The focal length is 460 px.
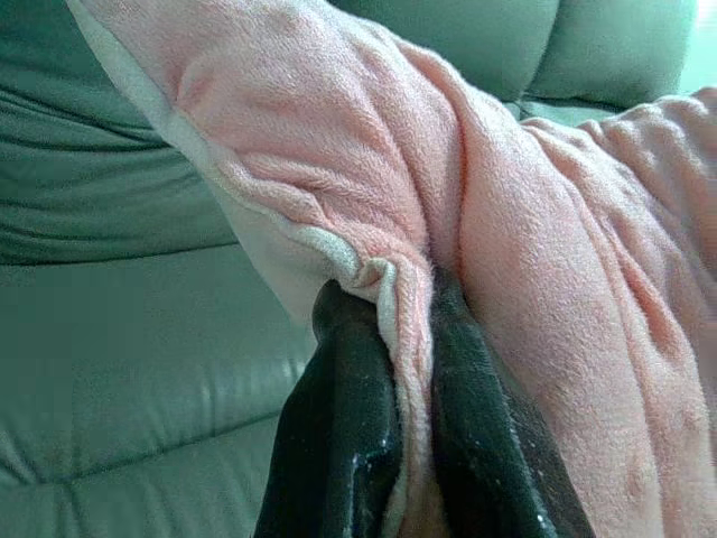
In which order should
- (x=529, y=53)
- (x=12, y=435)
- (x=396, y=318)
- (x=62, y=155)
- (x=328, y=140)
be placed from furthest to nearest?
1. (x=529, y=53)
2. (x=62, y=155)
3. (x=12, y=435)
4. (x=328, y=140)
5. (x=396, y=318)

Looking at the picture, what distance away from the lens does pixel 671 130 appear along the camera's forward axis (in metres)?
0.155

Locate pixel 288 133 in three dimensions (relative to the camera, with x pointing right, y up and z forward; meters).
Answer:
(-0.015, 0.027, 0.090)

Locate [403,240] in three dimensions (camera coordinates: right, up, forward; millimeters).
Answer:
(7, 6, 86)

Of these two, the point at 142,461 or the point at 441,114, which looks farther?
the point at 142,461

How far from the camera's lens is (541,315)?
0.276ft

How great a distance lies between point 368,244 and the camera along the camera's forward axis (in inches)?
3.14

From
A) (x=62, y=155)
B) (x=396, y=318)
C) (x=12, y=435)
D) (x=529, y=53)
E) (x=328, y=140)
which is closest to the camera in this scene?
(x=396, y=318)

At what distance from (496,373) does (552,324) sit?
1.04 inches

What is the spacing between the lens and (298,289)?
9.6 cm

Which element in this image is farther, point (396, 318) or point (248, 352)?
point (248, 352)

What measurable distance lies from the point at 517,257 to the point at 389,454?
48 millimetres

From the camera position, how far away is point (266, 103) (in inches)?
3.62

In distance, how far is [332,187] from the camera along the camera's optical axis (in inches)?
3.36

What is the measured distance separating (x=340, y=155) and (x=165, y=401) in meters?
0.431

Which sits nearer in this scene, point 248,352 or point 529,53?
point 248,352

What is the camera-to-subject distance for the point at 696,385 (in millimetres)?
104

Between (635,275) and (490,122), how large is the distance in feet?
0.182

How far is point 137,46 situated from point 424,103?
0.227 ft

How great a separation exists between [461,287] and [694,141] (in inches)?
4.82

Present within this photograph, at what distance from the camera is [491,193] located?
92 mm

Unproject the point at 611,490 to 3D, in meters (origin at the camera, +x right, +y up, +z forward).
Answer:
(0.042, -0.037, 0.077)

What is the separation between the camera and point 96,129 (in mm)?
496
